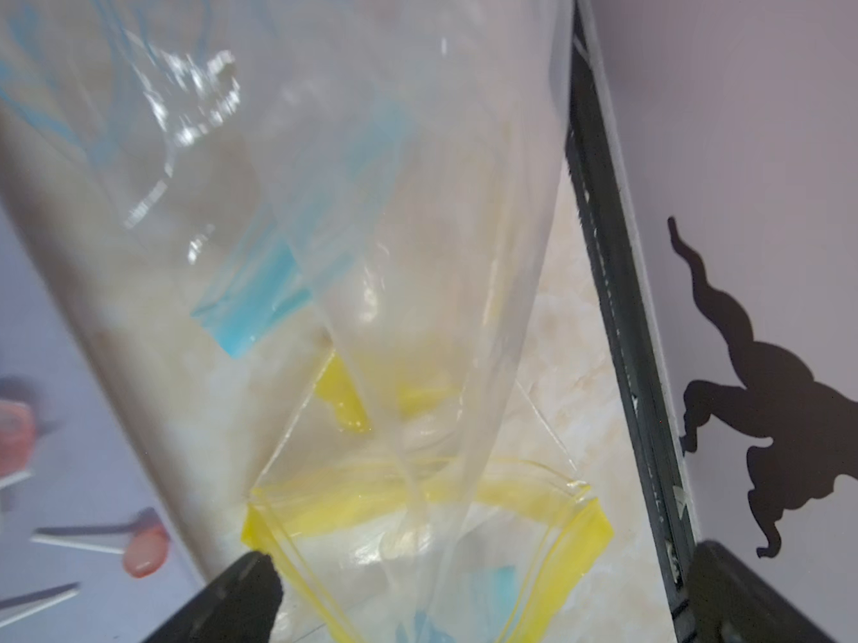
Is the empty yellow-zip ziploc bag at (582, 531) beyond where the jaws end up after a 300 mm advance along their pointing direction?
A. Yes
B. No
B
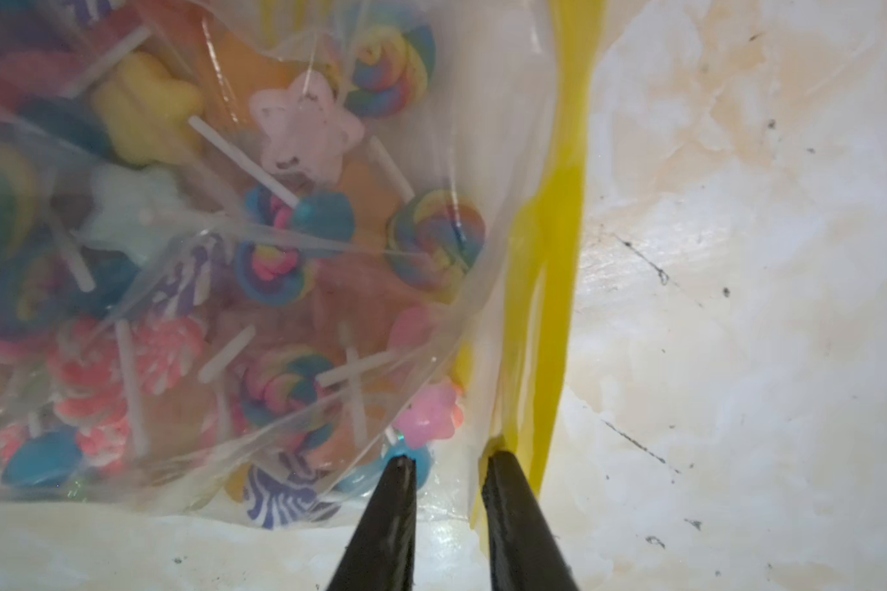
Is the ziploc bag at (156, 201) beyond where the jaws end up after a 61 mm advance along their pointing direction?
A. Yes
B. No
B
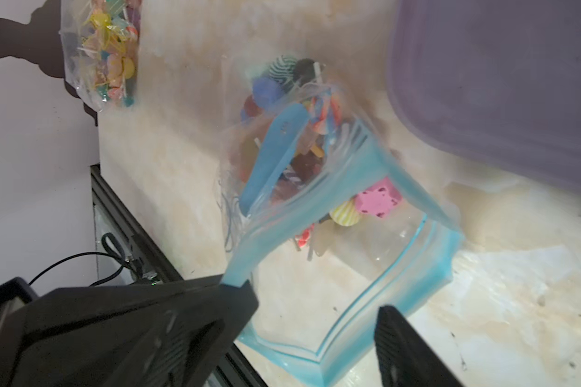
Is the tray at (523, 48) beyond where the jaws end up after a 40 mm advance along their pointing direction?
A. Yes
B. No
A
